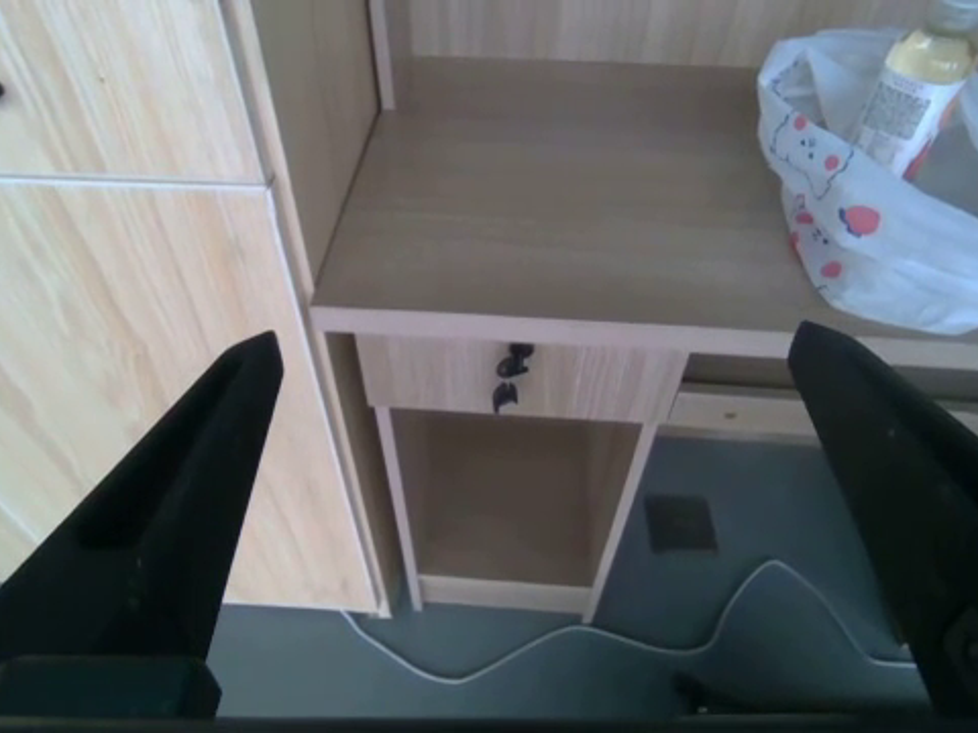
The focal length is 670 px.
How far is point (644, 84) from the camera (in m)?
0.78
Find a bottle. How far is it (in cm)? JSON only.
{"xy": [930, 64], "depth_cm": 54.5}
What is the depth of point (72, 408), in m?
0.66
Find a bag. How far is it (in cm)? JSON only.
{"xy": [952, 253], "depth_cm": 48.8}
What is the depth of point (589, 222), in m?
0.61
